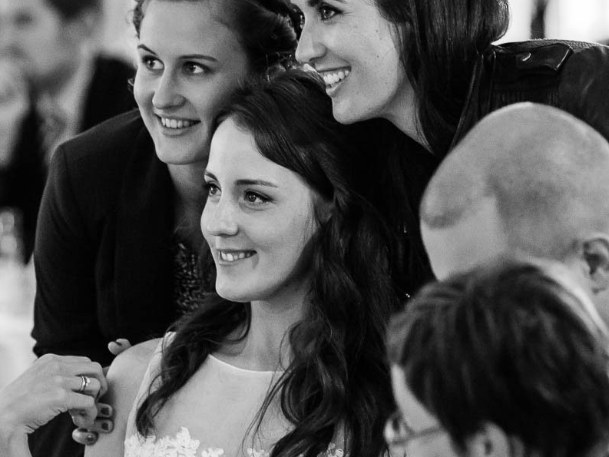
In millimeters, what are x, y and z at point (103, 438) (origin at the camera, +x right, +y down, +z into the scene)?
(-301, 314, 5246)

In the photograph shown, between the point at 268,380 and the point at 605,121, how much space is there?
70cm

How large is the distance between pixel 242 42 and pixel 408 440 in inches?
95.6

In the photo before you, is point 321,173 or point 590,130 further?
point 321,173

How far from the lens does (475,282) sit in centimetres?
313

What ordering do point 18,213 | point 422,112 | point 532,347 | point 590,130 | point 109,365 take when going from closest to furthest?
point 532,347, point 590,130, point 422,112, point 109,365, point 18,213

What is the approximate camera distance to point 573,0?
1897 cm

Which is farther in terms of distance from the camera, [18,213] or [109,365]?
[18,213]

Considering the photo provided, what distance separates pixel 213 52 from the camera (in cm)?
547

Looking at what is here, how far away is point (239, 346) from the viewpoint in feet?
17.4

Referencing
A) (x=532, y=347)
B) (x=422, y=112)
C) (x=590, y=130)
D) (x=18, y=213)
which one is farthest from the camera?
(x=18, y=213)

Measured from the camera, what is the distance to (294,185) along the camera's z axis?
505 centimetres

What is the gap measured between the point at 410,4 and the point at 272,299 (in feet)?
1.85

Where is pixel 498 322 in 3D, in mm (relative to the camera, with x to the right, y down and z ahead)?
(168, 81, 3047)

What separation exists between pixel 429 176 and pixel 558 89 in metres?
0.35

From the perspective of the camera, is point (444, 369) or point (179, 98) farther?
point (179, 98)

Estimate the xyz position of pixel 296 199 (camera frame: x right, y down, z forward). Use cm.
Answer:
(-1, -4, 505)

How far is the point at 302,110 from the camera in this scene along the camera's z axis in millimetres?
5068

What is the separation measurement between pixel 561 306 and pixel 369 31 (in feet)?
6.03

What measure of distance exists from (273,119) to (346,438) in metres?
0.47

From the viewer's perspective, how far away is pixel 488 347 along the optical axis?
3.04 meters

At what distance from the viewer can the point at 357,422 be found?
4977 millimetres

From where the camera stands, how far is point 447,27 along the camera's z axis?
194 inches
